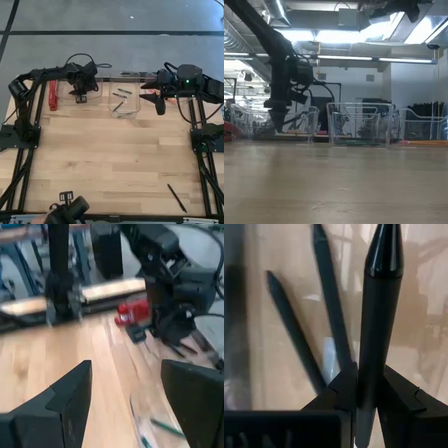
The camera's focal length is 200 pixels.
> wrist camera: gripper needs up or down to point at the black pen at pixel (379, 305)?
Aiming the end effector at the black pen at pixel (379, 305) requires, in the camera image, a move up.
